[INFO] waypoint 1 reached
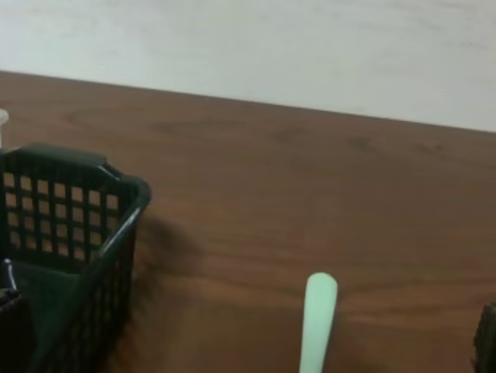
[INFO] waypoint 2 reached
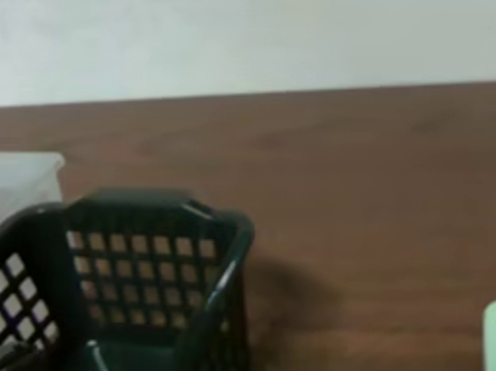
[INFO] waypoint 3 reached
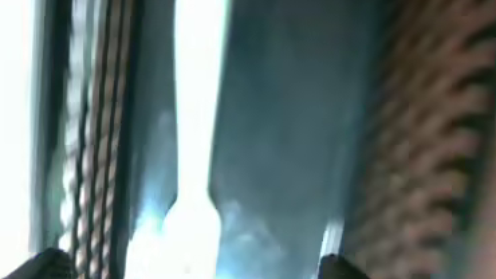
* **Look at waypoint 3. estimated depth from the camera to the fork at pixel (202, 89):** 0.183 m
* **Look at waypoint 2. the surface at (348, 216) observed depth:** 0.430 m
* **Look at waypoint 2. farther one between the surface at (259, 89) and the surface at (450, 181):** the surface at (259, 89)
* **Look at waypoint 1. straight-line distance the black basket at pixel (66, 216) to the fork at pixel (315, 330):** 0.186 m
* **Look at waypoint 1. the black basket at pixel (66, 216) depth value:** 0.329 m
